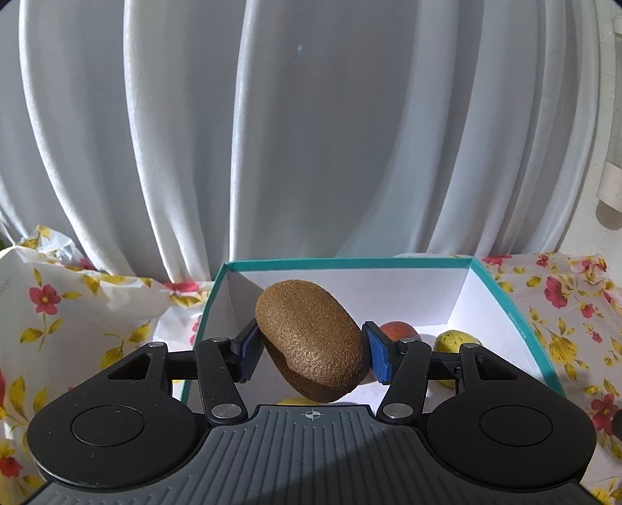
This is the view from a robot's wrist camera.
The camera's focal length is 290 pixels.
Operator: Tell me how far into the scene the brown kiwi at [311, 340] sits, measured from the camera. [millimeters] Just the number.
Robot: 114
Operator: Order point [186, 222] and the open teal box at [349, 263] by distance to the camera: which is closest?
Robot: open teal box at [349, 263]
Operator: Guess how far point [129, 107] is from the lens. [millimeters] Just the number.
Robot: 244
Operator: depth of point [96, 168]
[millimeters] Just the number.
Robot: 321
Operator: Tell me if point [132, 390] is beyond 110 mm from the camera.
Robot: no
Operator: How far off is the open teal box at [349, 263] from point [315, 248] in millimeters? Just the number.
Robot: 154
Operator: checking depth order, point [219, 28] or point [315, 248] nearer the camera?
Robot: point [219, 28]
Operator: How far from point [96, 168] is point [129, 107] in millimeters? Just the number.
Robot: 139
